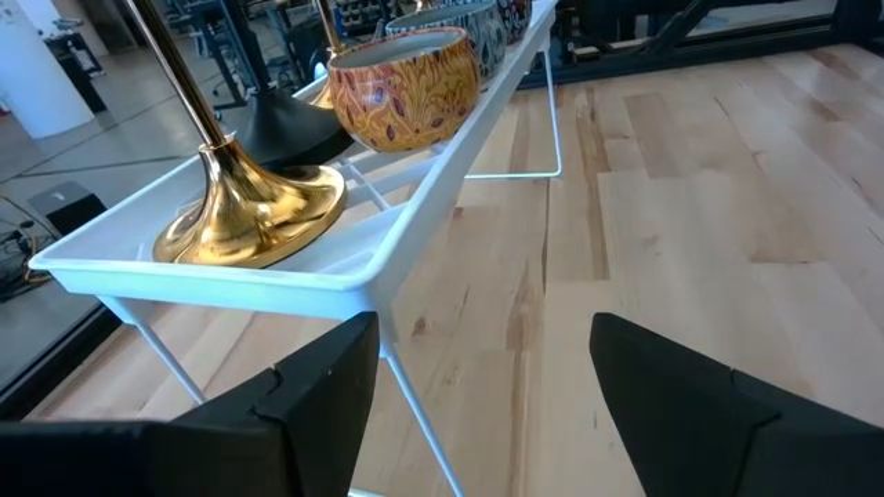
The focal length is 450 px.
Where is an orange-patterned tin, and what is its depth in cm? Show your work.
Location: (408, 90)
Opposite edges: (334, 110), (478, 74)
Size in pixels = √((478 − 334)² + (110 − 74)²) = 148 px
Actual size ≈ 6.2 cm
Depth = focal length × actual size / size in pixels = 450 × 6.2 / 148 = 18.9 cm
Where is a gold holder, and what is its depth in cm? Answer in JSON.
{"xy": [256, 213], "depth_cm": 13.9}
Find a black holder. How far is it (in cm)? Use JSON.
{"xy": [283, 131], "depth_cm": 18.6}
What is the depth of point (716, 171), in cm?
38.7
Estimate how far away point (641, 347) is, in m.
0.085
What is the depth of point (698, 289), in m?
0.284
